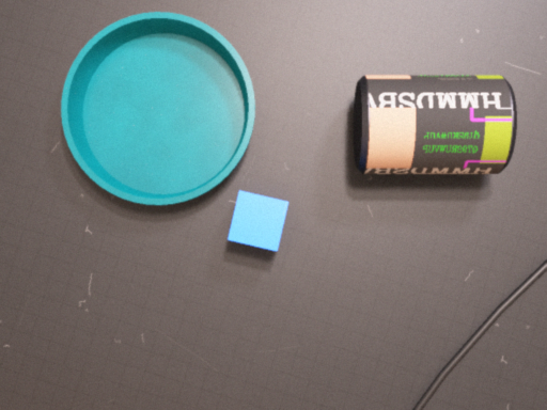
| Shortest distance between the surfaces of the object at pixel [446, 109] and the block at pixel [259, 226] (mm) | 58mm |
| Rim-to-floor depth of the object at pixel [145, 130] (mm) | 27mm |
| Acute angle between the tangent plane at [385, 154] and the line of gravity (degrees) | 47° |
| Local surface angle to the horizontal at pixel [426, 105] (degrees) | 15° |
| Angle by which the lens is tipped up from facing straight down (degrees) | 2° |
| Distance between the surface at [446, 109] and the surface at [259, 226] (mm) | 161mm |
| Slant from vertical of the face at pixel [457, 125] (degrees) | 81° |
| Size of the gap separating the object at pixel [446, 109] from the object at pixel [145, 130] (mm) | 78mm |
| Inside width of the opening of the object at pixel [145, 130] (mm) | 140mm |
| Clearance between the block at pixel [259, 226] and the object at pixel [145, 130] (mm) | 15mm |
